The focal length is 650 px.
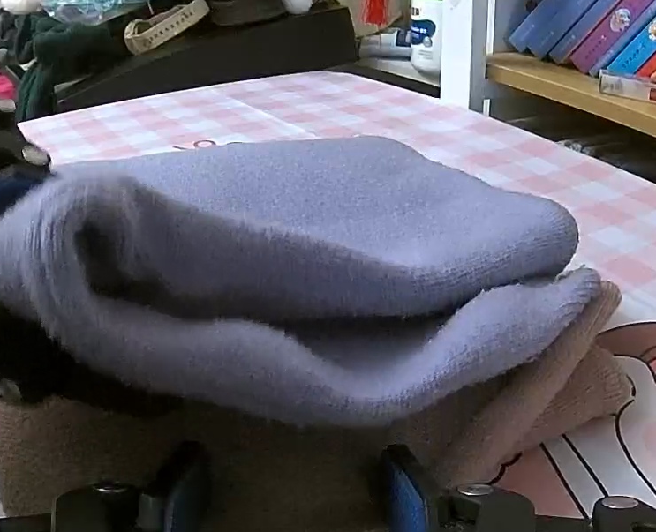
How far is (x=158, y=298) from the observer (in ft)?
0.406

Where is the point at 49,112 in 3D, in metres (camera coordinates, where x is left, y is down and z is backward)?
(0.291, -0.166, -0.641)

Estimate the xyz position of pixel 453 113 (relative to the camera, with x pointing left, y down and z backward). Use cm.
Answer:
(-10.8, -13.1, -55.0)

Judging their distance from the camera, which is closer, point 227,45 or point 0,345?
point 0,345

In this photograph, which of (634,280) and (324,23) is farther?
(324,23)

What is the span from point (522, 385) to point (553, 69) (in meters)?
0.469

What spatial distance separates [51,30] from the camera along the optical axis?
65.7cm

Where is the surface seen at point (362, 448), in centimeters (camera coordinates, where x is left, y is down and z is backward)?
(-0.8, 4.1, -14.4)

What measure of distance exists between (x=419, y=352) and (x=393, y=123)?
0.406 m

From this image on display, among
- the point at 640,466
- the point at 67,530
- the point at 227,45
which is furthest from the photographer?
the point at 227,45

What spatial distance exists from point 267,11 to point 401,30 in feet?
0.613

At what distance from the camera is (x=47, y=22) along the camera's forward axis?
0.688m

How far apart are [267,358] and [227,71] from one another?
603mm

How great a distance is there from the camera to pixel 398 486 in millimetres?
116

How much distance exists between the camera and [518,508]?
8.8 centimetres

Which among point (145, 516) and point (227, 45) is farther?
point (227, 45)

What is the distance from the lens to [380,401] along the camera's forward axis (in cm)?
12.9

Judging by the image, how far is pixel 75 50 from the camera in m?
0.653

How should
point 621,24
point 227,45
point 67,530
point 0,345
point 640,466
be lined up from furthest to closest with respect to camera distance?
point 227,45
point 621,24
point 640,466
point 0,345
point 67,530

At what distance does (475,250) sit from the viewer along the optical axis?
0.183 m

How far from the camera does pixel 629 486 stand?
0.182 meters

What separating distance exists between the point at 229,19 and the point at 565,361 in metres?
0.620

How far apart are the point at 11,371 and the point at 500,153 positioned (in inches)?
15.83
